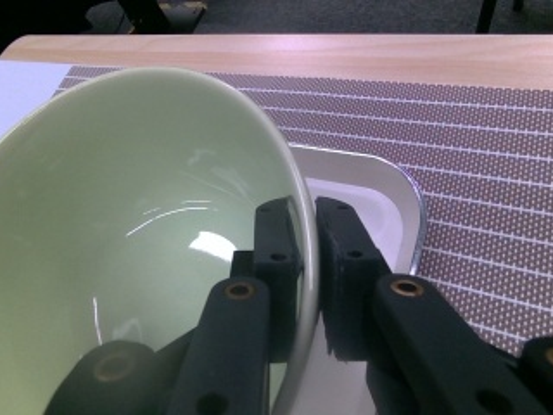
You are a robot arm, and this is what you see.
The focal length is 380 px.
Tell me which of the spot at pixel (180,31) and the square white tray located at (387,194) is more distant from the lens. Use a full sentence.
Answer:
In terms of distance to the camera, between the spot at pixel (180,31) and the square white tray located at (387,194) the larger belongs to the spot at pixel (180,31).
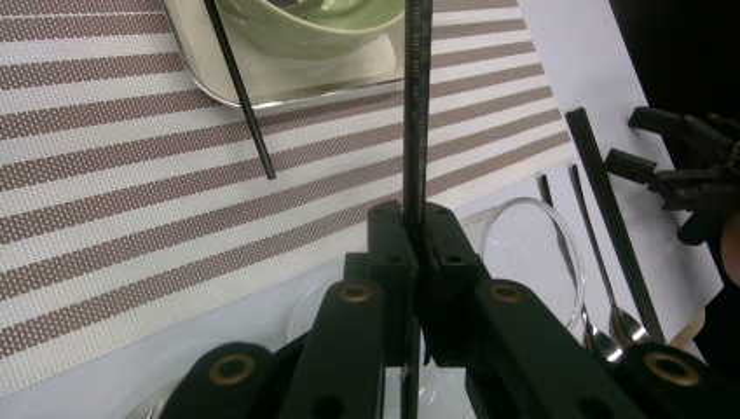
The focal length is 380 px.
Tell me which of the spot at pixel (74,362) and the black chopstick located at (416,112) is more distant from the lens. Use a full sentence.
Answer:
In terms of distance to the camera, between the spot at pixel (74,362) and the black chopstick located at (416,112) the larger belongs to the spot at pixel (74,362).
